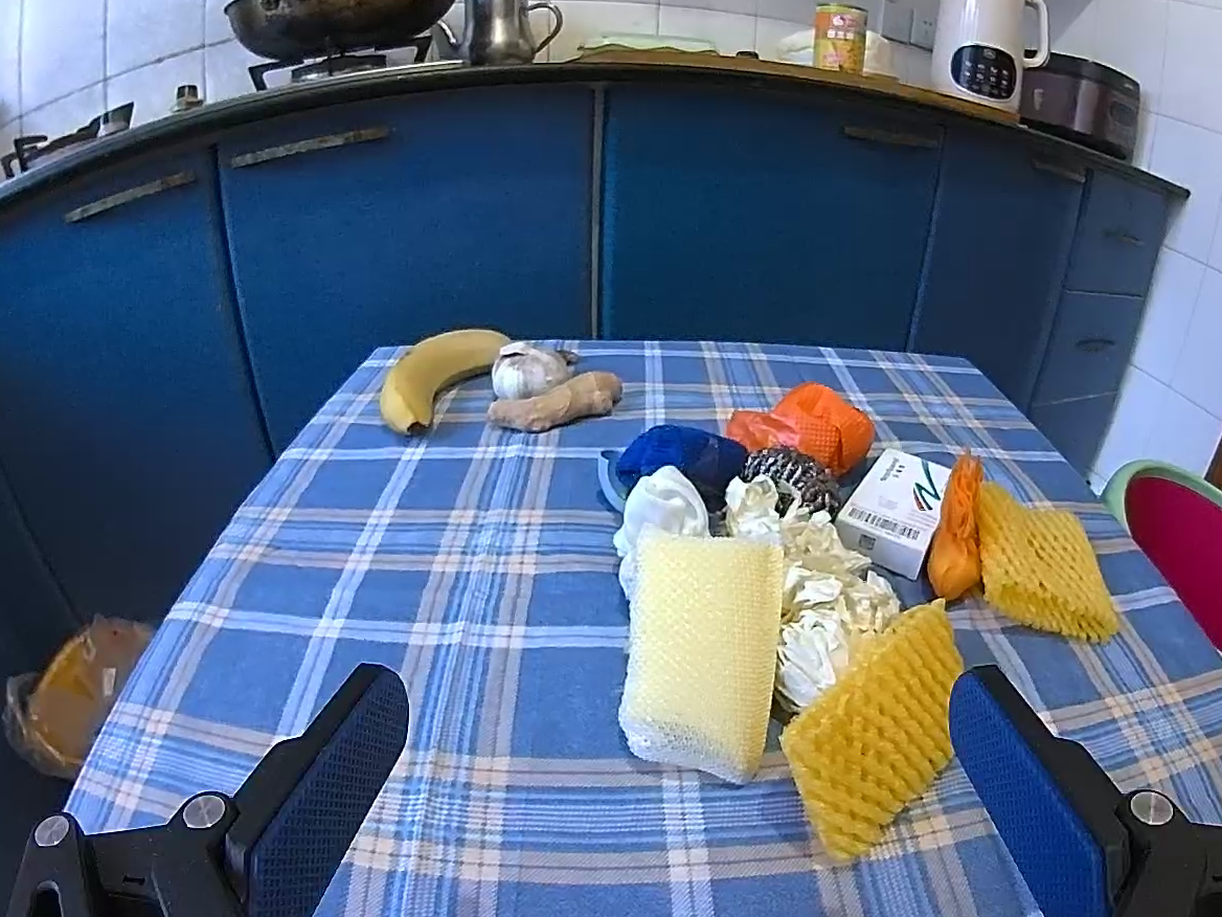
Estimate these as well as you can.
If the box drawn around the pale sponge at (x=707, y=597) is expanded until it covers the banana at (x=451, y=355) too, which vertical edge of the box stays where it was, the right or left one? right
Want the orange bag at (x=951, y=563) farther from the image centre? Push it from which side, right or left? left
